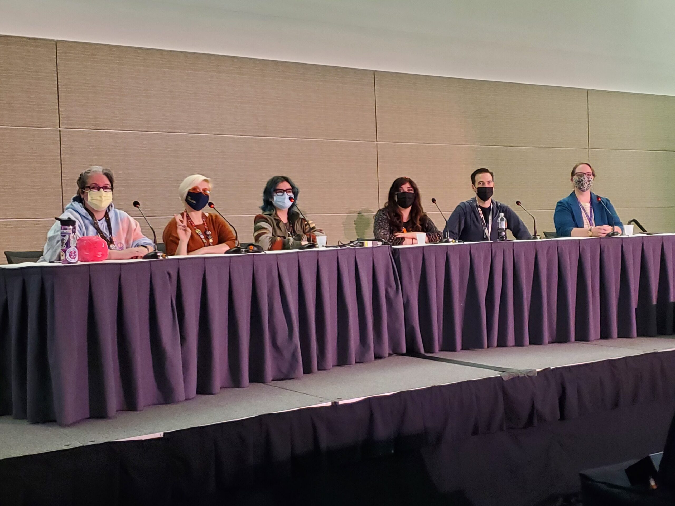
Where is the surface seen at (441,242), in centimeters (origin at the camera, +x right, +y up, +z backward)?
(49, 5, -332)

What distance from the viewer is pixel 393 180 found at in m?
5.11

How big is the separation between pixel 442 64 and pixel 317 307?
302cm

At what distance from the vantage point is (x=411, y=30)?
16.5ft

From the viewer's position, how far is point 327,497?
185 cm

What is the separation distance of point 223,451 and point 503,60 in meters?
4.36

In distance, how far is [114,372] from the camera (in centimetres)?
240

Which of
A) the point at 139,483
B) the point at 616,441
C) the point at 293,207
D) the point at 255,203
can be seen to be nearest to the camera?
the point at 139,483

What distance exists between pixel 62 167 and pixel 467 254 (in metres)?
2.33

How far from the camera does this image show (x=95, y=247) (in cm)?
243

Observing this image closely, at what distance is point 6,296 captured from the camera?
238 centimetres

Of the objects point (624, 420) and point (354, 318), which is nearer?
point (624, 420)

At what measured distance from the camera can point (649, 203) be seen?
6.13 m

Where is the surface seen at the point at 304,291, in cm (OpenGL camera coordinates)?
(-13, -16, -281)

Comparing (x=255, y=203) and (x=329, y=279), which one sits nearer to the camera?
(x=329, y=279)

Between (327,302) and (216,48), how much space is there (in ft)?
7.53

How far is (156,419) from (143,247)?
78cm

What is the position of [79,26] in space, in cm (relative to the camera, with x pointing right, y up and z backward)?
(-147, 129, -401)

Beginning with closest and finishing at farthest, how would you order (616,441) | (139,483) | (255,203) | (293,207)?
(139,483), (616,441), (293,207), (255,203)

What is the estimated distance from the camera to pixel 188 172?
436 cm

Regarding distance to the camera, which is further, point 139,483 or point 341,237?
point 341,237

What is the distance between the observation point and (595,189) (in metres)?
5.88

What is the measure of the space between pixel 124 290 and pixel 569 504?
156cm
